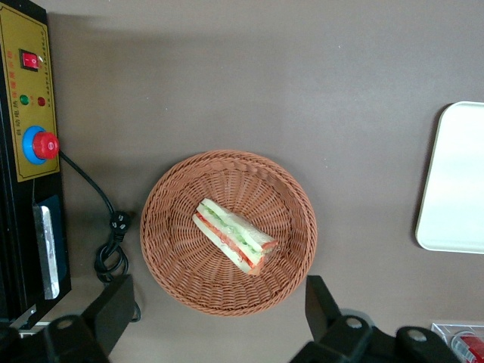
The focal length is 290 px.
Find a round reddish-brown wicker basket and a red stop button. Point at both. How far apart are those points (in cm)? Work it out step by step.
Round reddish-brown wicker basket: pixel (174, 258), depth ≈ 53.2 cm
Red stop button: pixel (44, 146), depth ≈ 43.3 cm
Offset in the image plane ≈ 25.5 cm
Depth offset = 53.2 − 43.3 = 9.9 cm
Distance = √(offset in the image plane² + depth offset²) = √(25.5² + 9.9²) = 27.4 cm
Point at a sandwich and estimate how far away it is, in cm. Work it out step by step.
Pixel: (235, 235)
Edges: (221, 250), (241, 219)
Span in the image = √((241 − 221)² + (250 − 219)²) = 37 px
Actual span ≈ 5.8 cm
Depth = focal length × actual span ÷ span in the image = 290 × 5.8 ÷ 37 = 45.5 cm
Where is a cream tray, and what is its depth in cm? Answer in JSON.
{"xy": [456, 182], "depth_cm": 51.6}
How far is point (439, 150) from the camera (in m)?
0.507
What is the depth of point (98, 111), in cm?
49.5
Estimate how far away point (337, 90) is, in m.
0.489
